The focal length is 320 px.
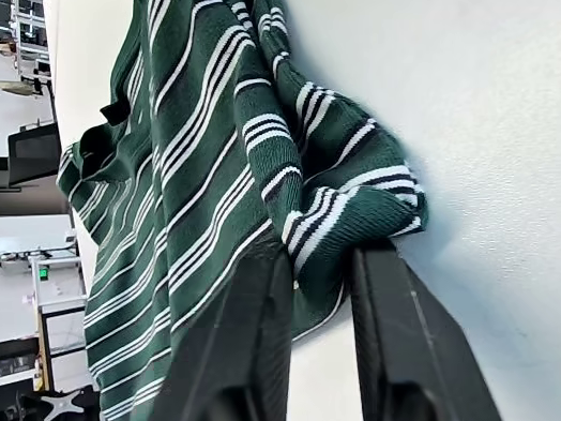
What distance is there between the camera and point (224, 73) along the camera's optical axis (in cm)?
13.9

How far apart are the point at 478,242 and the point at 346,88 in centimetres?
6.2

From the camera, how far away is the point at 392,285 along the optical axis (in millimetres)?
67

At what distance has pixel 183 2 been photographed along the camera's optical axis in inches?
5.85

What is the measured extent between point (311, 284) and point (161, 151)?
11.8 cm

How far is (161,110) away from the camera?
161mm

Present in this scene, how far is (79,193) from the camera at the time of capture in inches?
13.12

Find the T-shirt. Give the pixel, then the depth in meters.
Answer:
[196, 144], 0.156 meters

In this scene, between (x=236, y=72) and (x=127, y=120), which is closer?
(x=236, y=72)

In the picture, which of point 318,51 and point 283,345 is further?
point 318,51

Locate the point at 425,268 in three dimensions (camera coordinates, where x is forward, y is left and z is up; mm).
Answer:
(86, -40, -16)

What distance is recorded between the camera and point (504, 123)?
0.247 ft

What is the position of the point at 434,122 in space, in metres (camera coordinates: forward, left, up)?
(0.087, -0.042, 0.024)

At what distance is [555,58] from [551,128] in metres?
0.015

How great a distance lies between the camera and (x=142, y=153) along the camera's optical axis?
0.829 ft

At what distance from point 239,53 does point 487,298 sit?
0.120 metres

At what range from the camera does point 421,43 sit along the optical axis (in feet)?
0.298
